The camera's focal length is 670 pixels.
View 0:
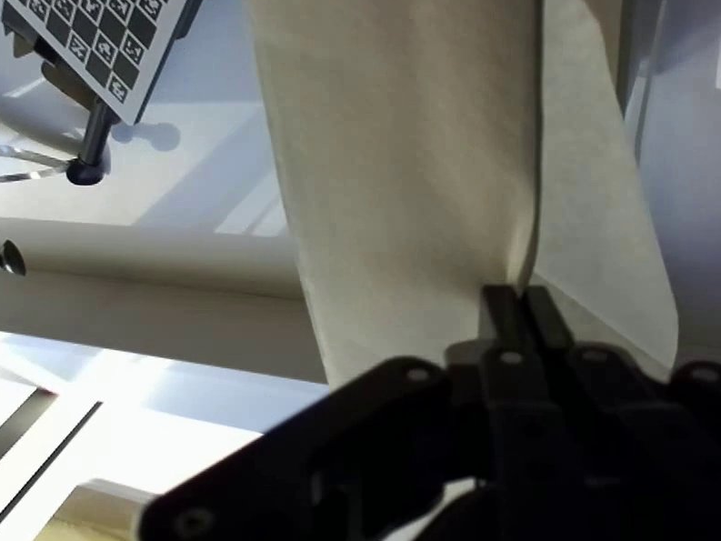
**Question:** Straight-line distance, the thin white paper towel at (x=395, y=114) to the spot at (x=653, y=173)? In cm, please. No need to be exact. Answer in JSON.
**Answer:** {"estimate_cm": 36}

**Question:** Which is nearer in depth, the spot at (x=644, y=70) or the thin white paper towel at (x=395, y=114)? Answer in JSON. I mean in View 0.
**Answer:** {"estimate": "thin white paper towel at (x=395, y=114)"}

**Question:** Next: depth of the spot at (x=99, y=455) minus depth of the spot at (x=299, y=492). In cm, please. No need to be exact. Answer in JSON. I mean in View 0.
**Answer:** {"estimate_cm": 80}

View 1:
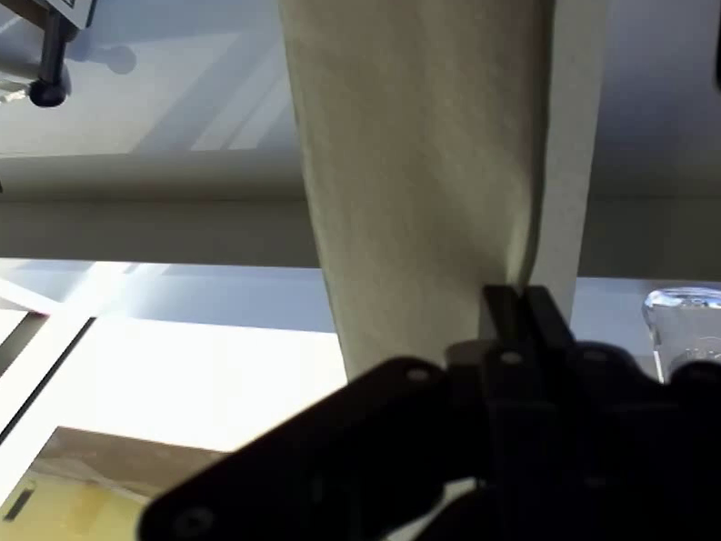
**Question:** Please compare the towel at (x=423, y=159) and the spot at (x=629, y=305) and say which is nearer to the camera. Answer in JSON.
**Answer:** {"estimate": "towel at (x=423, y=159)"}

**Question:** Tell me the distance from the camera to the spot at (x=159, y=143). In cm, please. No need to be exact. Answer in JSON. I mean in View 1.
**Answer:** {"estimate_cm": 73}

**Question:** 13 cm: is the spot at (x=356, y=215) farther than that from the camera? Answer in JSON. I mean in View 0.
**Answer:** {"estimate": true}

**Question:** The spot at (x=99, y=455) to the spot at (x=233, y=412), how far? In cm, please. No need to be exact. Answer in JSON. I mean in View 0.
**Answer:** {"estimate_cm": 30}

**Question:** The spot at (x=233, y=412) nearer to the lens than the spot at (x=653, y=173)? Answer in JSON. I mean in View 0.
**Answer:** {"estimate": false}

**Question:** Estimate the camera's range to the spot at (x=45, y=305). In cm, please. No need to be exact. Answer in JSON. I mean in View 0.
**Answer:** {"estimate_cm": 79}

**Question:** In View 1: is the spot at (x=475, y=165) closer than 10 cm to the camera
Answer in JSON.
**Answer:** {"estimate": false}

